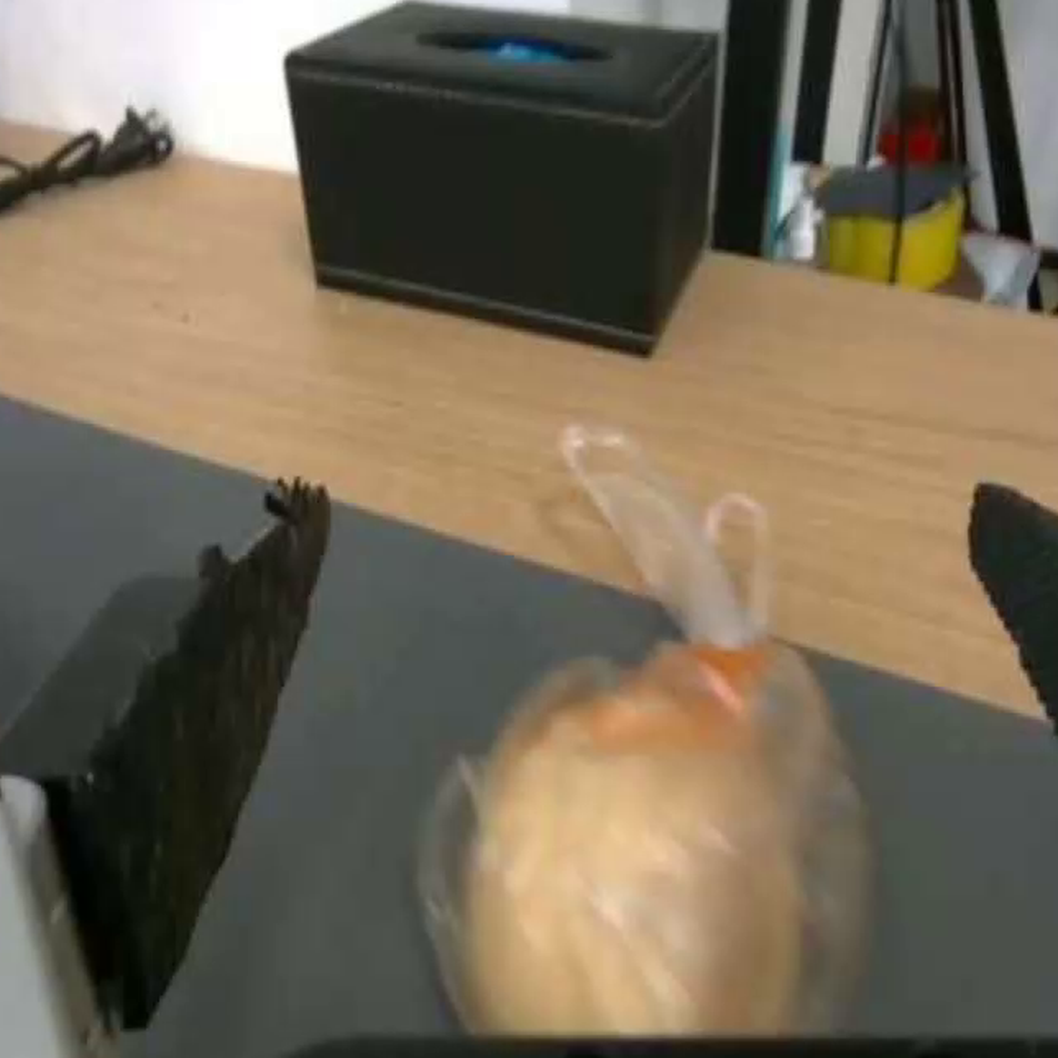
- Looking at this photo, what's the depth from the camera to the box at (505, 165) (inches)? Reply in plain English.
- The box at (505, 165) sits 14.6 in from the camera.
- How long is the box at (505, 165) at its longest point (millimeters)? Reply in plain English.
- The length of the box at (505, 165) is about 214 mm.
